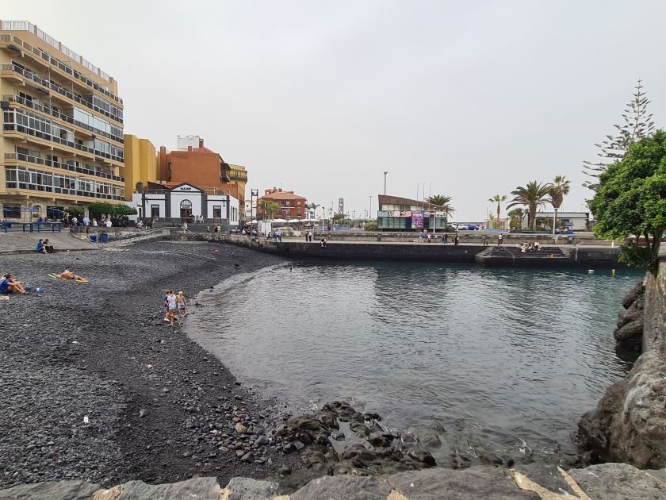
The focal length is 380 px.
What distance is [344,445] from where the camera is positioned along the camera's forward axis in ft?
29.9

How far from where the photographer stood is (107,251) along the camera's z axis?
107 ft

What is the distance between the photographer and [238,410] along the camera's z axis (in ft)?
32.7

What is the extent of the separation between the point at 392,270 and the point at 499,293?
15481 millimetres

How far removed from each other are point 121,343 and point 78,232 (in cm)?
3024

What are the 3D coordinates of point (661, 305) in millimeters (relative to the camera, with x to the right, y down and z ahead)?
(11557, 1966, 13320)

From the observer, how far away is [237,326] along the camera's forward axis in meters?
19.2

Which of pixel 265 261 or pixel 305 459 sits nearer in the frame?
pixel 305 459

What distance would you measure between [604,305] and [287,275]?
2695 cm

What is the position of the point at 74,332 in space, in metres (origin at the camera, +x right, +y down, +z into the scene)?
(-9.07, 2.88, 13.31)

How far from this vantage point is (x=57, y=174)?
42438 millimetres

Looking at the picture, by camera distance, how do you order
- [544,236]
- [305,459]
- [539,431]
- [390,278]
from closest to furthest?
1. [305,459]
2. [539,431]
3. [390,278]
4. [544,236]

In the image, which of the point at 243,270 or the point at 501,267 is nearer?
the point at 243,270

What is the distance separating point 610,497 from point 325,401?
748 centimetres

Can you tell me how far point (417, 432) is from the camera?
9859 mm

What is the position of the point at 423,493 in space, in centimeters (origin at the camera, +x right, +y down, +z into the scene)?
(133, 356, 555)

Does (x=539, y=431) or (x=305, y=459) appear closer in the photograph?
(x=305, y=459)

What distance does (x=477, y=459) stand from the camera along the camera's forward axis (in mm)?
8766

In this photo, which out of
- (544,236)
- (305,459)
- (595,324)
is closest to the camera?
(305,459)

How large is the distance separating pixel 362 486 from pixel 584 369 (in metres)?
12.8

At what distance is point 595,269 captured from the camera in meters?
45.5

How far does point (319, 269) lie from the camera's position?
4478 centimetres

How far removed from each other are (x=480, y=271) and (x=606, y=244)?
2143 cm
